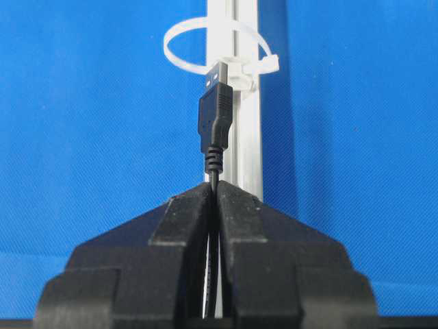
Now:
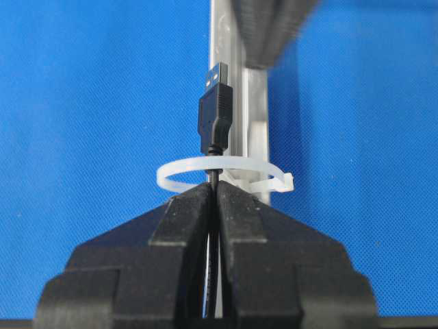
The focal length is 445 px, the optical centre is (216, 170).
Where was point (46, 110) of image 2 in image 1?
[66, 25]
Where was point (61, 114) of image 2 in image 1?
[79, 28]
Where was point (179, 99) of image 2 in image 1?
[182, 15]
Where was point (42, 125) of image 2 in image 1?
[62, 37]
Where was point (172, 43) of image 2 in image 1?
out of view
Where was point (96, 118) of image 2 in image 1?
[109, 31]
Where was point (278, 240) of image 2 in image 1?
on the gripper
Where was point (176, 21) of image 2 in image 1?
out of view
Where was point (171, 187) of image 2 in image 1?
[176, 61]
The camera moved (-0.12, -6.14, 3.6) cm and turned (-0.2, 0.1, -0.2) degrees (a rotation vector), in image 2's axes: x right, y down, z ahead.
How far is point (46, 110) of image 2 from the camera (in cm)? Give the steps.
Same point in image 1: (66, 25)
Lens distortion: small
Corrected for the turn = (66, 25) rotated by (0.2, -0.1, 0.2) degrees = (65, 23)
Disparity in y = 23 - 110 = -87 px
Pixels from centre = 23 - 170 = -147 px
Depth = (focal length * move down - pixels from centre * move ahead) / disparity = (445 * (-6.14) - (-147) * 3.6) / (-87) = (-2732.3 - (-529.2)) / (-87) = -2203.1 / (-87) = 25.3 cm
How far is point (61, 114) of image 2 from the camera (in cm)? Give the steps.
Same point in image 1: (79, 28)
Lens distortion: small
Corrected for the turn = (79, 28) rotated by (0.2, -0.1, 0.2) degrees = (78, 26)
Disparity in y = 26 - 114 = -88 px
Pixels from centre = 26 - 170 = -144 px
Depth = (focal length * move down - pixels from centre * move ahead) / disparity = (445 * (-6.14) - (-144) * 3.6) / (-88) = (-2732.3 - (-518.4)) / (-88) = -2213.9 / (-88) = 25.2 cm
